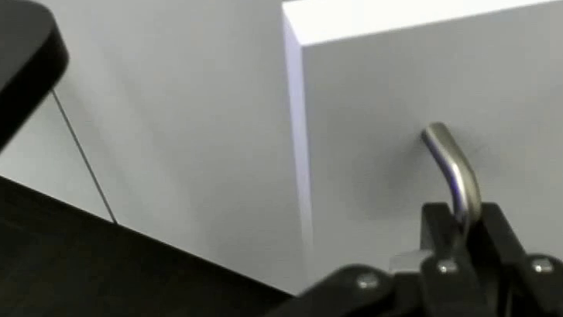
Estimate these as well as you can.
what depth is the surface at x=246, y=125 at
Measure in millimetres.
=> It's 681 mm away.
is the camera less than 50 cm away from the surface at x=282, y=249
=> no
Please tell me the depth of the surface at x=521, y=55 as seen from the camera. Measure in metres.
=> The depth is 0.137 m.
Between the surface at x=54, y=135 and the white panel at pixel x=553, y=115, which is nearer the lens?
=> Closer: the white panel at pixel x=553, y=115
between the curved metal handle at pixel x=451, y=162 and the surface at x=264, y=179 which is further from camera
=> The surface at x=264, y=179 is further.
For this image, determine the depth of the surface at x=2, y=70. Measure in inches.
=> Its depth is about 7.6 in.
